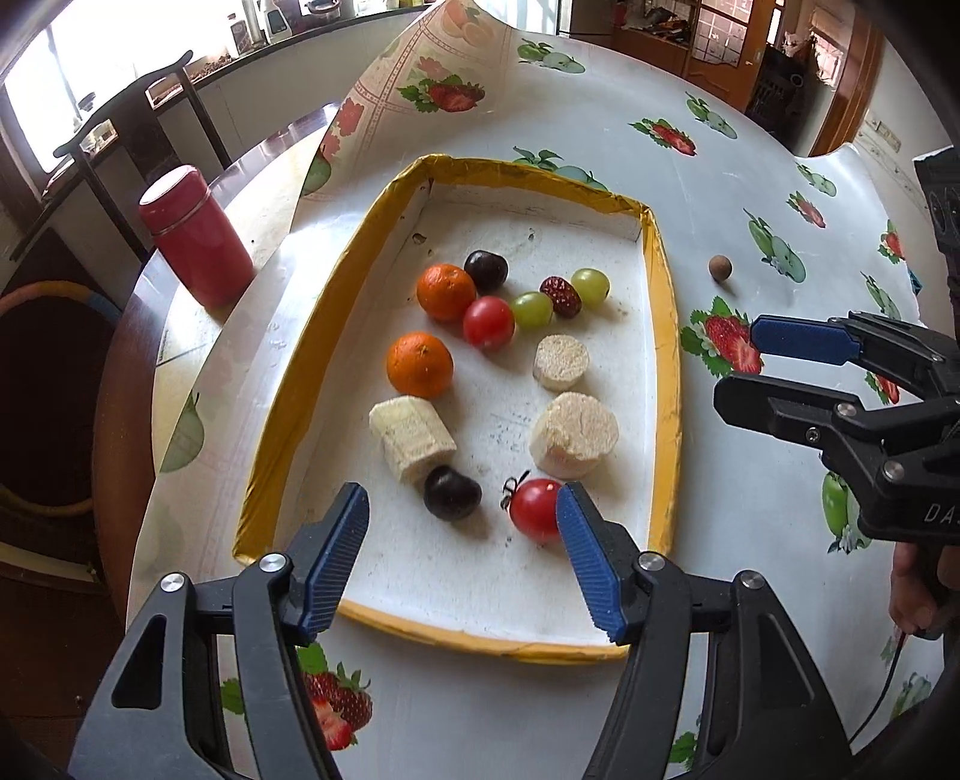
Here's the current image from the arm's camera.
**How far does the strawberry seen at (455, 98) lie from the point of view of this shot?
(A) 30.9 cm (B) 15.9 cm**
A

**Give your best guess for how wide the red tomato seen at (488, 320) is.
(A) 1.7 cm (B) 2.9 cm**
B

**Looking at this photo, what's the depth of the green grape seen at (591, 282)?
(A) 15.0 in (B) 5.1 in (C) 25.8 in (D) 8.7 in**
D

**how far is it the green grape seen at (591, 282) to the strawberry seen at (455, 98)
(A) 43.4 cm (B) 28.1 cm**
B

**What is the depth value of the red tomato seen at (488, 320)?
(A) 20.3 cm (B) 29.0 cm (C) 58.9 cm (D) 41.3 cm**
A

